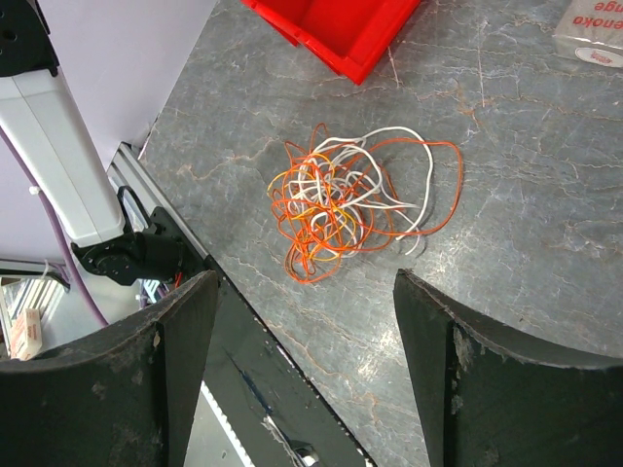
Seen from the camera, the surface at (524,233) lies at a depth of 29.3cm.
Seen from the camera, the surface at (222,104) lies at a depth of 54.9cm.
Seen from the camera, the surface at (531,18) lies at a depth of 31.5cm.
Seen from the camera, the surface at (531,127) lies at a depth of 30.1cm.
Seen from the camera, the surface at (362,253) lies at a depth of 37.4cm.
